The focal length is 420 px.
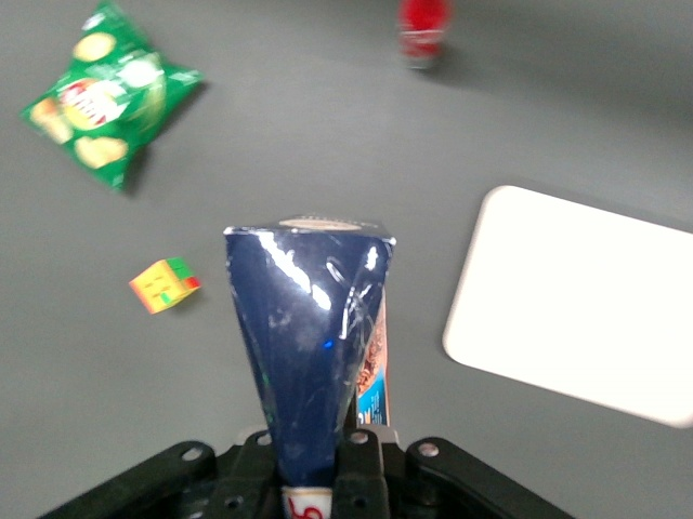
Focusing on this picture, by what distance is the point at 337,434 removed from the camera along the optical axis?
0.097m

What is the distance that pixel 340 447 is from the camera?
0.113 metres

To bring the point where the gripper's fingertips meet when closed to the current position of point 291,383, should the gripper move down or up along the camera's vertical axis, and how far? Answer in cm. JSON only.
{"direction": "up", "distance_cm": 2.7}

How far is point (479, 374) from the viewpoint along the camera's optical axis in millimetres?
488

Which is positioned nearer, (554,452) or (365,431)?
(365,431)

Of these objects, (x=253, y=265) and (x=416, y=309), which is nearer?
(x=253, y=265)

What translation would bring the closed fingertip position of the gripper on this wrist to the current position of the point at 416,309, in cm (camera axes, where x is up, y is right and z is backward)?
(0.2, 8.8, -31.2)

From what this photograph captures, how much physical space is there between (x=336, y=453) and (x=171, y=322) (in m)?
0.417

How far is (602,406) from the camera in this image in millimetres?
506

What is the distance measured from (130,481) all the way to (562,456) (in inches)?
21.24

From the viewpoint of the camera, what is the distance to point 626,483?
50.7 centimetres

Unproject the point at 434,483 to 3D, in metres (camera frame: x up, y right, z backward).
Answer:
(-0.052, 0.020, -0.100)

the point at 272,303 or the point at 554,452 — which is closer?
the point at 272,303

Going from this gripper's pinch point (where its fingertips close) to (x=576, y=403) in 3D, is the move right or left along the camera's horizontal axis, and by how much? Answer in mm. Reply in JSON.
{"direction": "right", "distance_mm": 280}

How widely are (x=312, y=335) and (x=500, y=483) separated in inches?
2.17

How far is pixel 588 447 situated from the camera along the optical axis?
49.9cm

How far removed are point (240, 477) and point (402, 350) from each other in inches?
15.82

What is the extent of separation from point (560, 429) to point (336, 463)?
19.33 inches

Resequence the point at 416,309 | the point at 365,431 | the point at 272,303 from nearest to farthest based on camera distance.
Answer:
1. the point at 272,303
2. the point at 365,431
3. the point at 416,309

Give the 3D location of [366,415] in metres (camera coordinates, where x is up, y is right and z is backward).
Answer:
(-0.058, 0.007, -0.162)

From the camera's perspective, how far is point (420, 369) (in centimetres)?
48.8

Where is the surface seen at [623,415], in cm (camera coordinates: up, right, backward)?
(-17.9, 32.5, -49.6)

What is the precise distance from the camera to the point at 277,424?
9.5 cm

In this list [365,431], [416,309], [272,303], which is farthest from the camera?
[416,309]

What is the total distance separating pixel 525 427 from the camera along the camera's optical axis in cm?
49.8

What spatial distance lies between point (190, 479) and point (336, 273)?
0.211ft

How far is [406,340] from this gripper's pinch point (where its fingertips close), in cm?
32.8
